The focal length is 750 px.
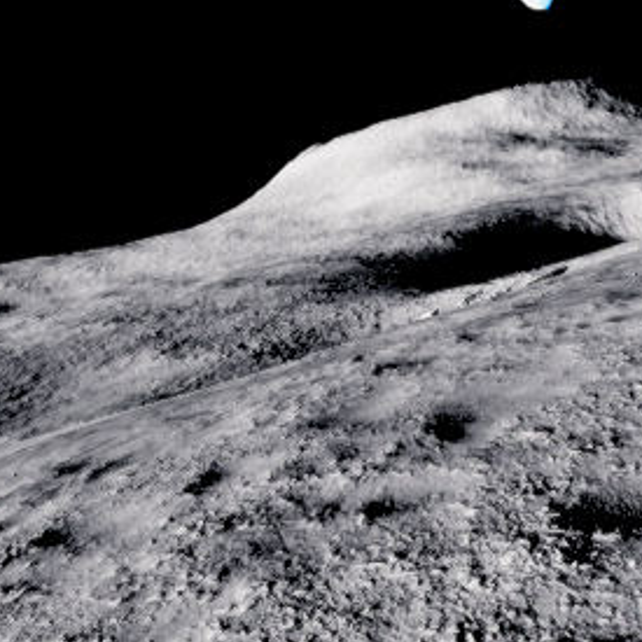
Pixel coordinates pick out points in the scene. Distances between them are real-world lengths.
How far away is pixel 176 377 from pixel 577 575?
68430 mm

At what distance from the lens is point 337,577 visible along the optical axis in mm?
3329

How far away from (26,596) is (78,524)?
4.32 feet

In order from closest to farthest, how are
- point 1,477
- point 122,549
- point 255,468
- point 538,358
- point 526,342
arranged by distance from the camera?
point 122,549
point 255,468
point 538,358
point 526,342
point 1,477

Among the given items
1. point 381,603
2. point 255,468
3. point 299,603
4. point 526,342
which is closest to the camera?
point 381,603

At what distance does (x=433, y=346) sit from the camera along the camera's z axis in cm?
919

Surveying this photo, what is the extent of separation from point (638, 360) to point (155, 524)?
140 inches

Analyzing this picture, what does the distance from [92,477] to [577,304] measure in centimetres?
553

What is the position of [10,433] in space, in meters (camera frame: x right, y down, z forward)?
(-21.17, 8.17, 59.92)

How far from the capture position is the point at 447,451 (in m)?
4.61

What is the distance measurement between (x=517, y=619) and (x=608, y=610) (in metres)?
0.32

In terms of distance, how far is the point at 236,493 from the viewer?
5.31m

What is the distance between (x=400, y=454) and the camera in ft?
16.1

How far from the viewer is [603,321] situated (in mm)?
7170

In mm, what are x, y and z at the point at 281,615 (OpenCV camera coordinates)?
(-131, 1214, 3168)

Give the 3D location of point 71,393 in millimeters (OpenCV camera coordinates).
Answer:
(-21804, 6859, 75914)

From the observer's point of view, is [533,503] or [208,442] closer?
[533,503]

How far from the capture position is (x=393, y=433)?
5.53m

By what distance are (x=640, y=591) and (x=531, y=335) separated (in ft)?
18.6

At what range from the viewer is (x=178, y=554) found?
4.43 meters

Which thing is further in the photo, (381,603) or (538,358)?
(538,358)

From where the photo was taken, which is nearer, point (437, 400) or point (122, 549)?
point (122, 549)

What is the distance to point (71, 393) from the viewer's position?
7591cm
